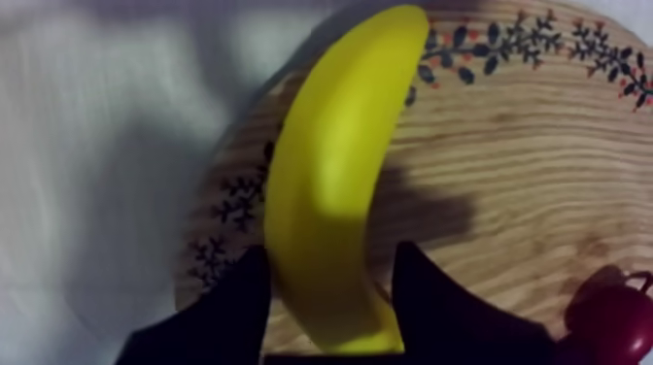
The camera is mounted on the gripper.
| distance pixel (x=199, y=125) to the banana located at (x=330, y=184) | 7 cm |
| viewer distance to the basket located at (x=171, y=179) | basket not visible |
